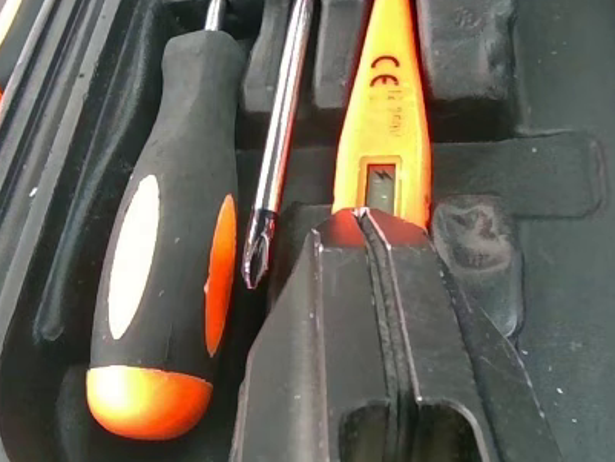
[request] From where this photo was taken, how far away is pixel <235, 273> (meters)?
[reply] About 0.116 meters
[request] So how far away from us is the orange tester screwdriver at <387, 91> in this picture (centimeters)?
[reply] About 11.7 centimeters
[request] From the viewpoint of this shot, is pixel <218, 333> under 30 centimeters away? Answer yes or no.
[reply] Yes
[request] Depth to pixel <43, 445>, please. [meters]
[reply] About 0.100 meters
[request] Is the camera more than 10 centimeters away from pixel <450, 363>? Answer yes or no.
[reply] No
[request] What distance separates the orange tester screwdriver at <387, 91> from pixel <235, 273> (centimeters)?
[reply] About 4.6 centimeters
